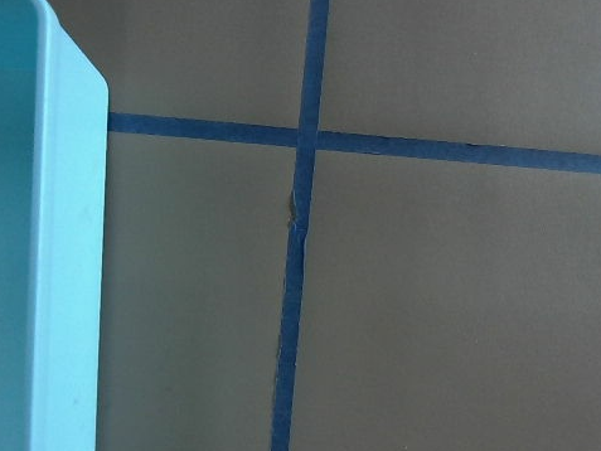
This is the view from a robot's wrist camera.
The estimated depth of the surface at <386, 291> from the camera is 31.6 cm.
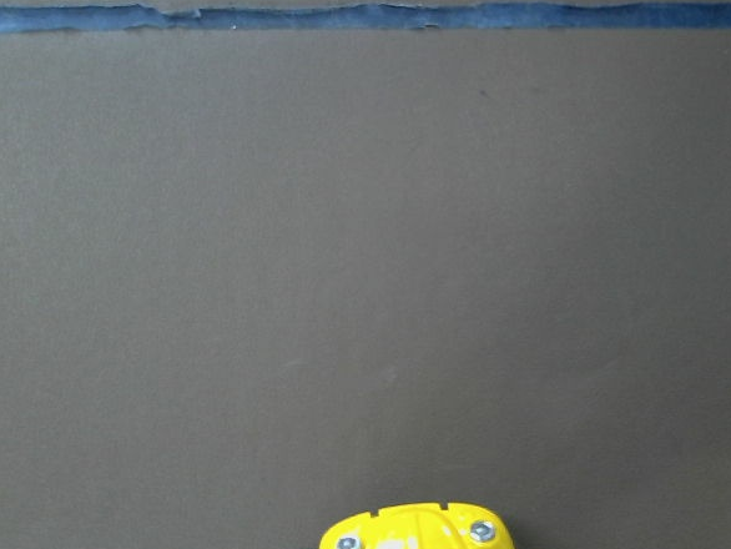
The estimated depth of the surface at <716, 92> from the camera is 18.4 cm.
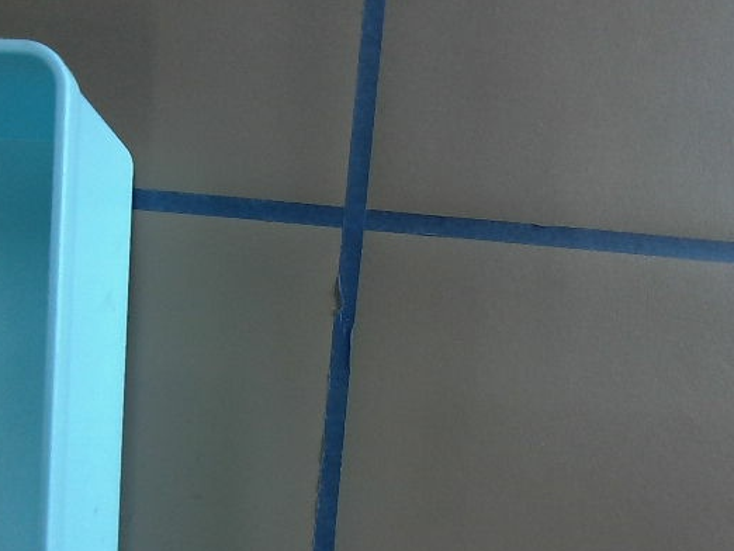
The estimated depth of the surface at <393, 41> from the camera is 31.7 cm.
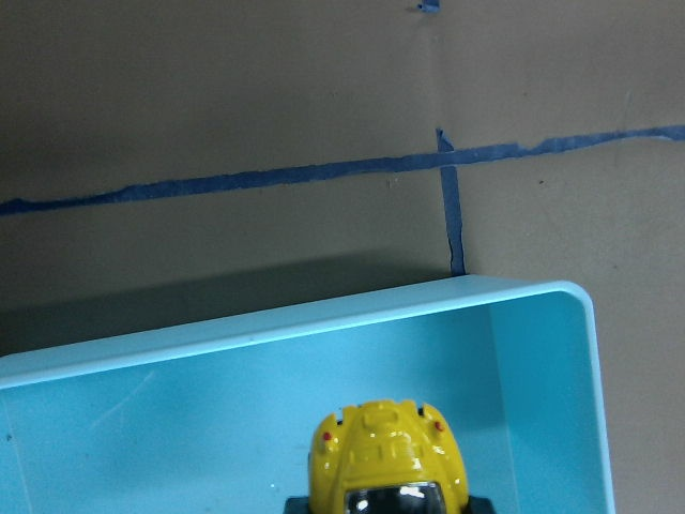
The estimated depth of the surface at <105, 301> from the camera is 30.0 cm.
